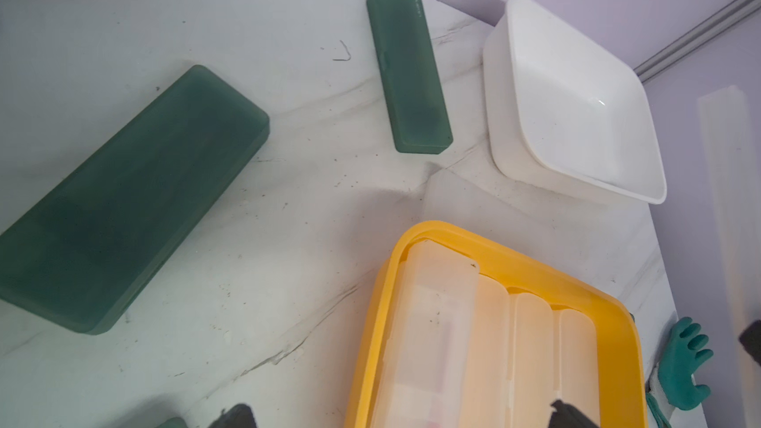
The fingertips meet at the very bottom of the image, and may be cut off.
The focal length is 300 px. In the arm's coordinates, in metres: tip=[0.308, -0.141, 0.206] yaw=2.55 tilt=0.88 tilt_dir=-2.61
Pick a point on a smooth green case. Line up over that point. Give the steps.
Smooth green case: at (76, 259)
Where the gripper would land: (305, 378)
Error right in the image ≈ -0.151 m
Error up in the image ≈ 0.073 m
Image right, in the arm's axes = (cos(yaw), sin(yaw)) = (cos(2.55), sin(2.55)) = (-0.830, 0.558)
Image up, in the arm's axes = (-sin(yaw), cos(yaw)) = (-0.558, -0.830)
Move = error right × image right + error up × image up = -0.151 × (-0.830, 0.558) + 0.073 × (-0.558, -0.830) = (0.085, -0.145) m
New position = tip + move = (0.308, -0.141) + (0.085, -0.145) = (0.393, -0.286) m
Length of the move = √(0.085² + (-0.145)²) = 0.168 m
Lined up already (within 0.02 m)? 0.168 ≥ 0.02, so no
